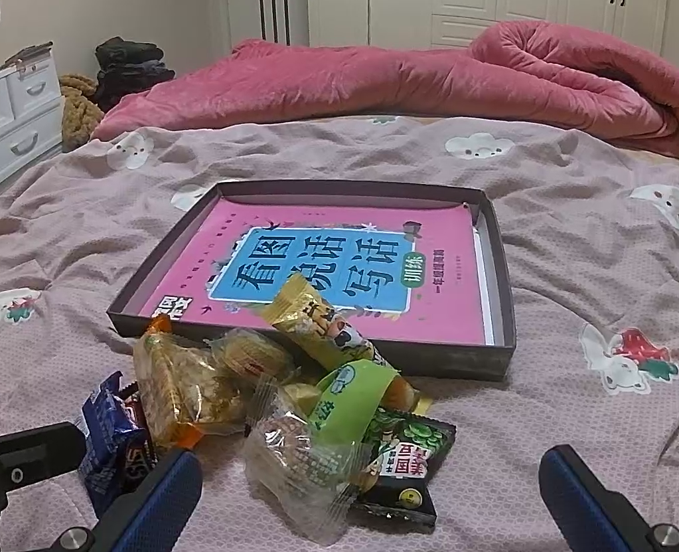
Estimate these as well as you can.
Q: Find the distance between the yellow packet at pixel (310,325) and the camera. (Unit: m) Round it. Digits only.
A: 0.23
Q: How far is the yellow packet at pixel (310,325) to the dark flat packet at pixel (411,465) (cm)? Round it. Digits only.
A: 9
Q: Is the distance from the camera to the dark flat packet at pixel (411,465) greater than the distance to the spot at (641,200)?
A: nope
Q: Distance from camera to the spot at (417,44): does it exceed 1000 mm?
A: yep
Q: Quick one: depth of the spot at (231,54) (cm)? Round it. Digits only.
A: 142
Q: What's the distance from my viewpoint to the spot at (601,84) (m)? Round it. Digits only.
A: 0.73
